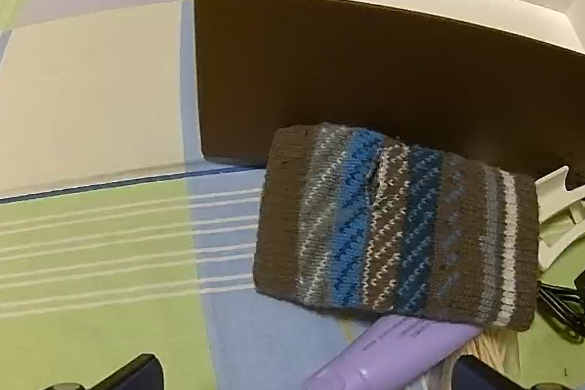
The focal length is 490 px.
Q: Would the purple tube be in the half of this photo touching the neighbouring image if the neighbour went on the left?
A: no
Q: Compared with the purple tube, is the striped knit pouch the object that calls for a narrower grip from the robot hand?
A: no
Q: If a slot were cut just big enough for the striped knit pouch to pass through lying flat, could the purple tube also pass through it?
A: yes
